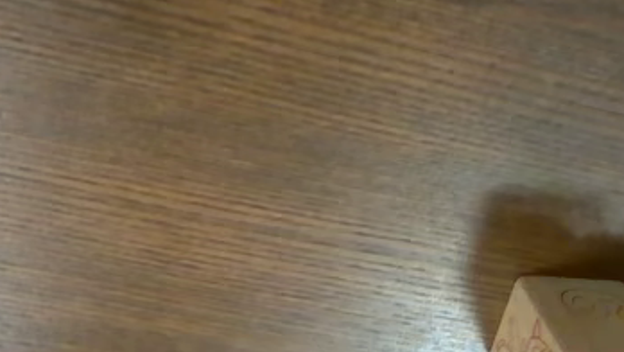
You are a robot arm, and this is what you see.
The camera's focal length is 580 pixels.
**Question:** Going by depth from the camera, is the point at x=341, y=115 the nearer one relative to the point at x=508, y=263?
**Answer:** Yes.

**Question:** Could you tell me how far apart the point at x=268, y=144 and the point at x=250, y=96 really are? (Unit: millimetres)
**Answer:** About 12 mm apart.

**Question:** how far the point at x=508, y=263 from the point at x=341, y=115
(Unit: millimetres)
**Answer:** I'd say 61 mm.

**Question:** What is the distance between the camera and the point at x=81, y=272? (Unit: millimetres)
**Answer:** Somewhere near 146 mm.

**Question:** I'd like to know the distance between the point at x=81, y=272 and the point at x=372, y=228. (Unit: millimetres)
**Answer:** About 75 mm, straight-line.

